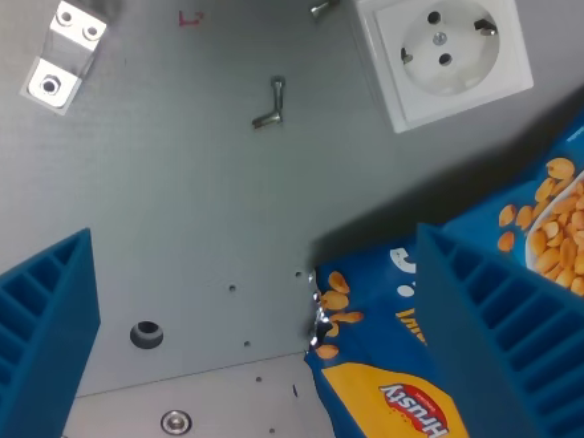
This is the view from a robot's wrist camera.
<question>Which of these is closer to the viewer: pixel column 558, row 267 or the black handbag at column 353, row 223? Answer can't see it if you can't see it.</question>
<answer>can't see it</answer>
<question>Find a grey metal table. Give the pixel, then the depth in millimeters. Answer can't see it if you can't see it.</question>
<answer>column 165, row 194, 403 millimeters</answer>
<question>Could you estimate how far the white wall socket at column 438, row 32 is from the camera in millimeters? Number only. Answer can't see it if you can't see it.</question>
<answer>347</answer>
